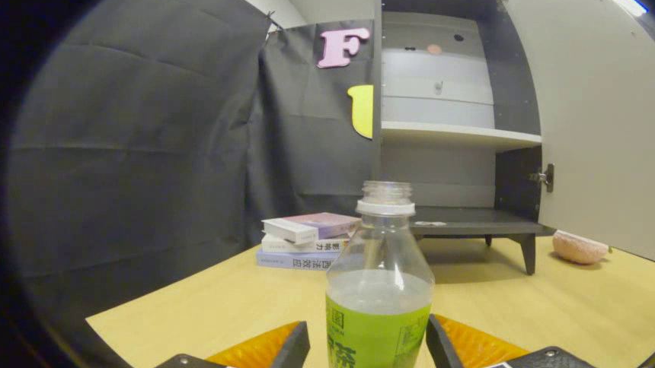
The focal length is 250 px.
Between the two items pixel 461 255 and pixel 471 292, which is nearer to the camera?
pixel 471 292

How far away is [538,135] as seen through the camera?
0.346 m

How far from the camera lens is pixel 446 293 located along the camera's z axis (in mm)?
361

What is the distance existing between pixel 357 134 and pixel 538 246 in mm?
877

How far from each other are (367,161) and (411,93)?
411mm

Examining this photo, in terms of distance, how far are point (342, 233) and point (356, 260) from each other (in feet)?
1.727

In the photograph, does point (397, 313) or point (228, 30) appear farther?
point (228, 30)

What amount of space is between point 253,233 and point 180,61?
95.9 centimetres

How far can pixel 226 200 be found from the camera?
99.6 cm

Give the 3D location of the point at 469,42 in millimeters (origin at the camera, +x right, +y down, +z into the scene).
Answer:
(480, -596, 621)

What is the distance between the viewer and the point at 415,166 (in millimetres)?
652

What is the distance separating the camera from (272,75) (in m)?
1.148

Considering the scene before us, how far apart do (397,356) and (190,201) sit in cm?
92.5

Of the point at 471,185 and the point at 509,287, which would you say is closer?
the point at 509,287

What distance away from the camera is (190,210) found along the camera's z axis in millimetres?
828

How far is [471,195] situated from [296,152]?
2.490ft

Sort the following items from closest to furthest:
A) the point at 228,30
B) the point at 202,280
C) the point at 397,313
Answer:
1. the point at 397,313
2. the point at 202,280
3. the point at 228,30

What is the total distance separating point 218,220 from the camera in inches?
37.32

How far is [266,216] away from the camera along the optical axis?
113.4 centimetres

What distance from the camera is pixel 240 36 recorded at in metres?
1.027

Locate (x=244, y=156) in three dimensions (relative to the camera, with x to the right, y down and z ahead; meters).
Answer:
(-0.400, -0.152, 1.119)

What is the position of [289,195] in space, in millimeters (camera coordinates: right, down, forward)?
(-177, 60, 1099)

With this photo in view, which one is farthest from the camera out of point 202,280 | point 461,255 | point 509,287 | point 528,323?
point 461,255
